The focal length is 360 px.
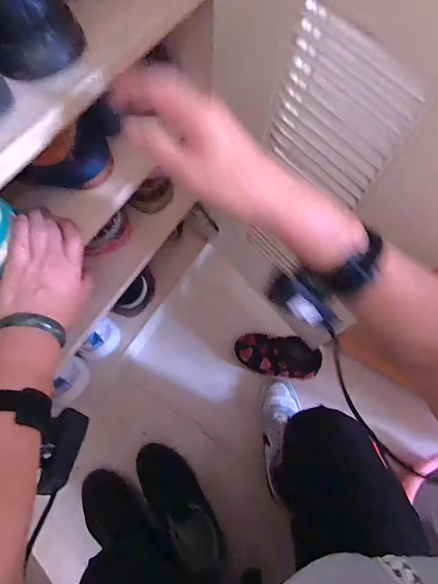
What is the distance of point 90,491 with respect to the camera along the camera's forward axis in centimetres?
72.4

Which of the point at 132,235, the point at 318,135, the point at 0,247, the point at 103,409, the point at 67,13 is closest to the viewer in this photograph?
the point at 67,13

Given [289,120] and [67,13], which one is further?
[289,120]

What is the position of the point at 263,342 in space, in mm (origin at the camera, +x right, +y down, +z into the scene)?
(102, 116, 823)

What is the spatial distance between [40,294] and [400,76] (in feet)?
1.277

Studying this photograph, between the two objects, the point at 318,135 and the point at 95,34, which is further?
the point at 318,135

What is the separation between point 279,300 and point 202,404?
1.938 ft

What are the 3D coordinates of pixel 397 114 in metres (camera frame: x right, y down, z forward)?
(0.155, -0.154, 0.309)

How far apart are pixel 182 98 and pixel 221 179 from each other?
0.059 meters

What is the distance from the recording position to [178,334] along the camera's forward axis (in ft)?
2.886

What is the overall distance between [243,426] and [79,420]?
546 millimetres

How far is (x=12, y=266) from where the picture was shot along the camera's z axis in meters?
0.368

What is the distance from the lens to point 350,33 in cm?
30.1

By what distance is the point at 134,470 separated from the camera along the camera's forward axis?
0.776m

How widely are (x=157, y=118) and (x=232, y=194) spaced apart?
74 millimetres

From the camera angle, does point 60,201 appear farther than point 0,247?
Yes

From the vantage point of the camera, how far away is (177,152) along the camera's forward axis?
0.257m

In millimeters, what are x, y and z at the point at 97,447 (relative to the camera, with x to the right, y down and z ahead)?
(-269, 344, 788)

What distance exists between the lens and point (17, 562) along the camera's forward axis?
228 mm

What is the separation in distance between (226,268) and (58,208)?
0.503 meters

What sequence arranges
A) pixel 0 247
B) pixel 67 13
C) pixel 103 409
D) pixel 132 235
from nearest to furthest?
1. pixel 67 13
2. pixel 0 247
3. pixel 132 235
4. pixel 103 409

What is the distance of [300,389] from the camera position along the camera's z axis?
0.812 m

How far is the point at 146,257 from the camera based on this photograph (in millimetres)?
637
